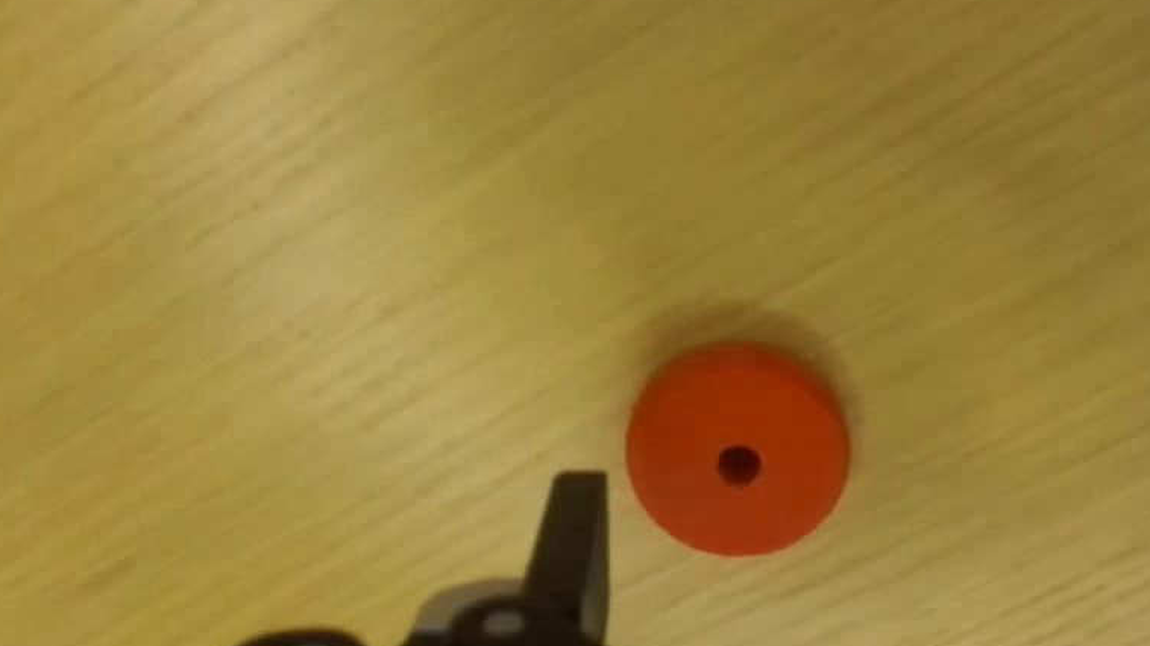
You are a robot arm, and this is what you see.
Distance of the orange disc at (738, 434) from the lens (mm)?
182
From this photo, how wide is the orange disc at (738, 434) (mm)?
37
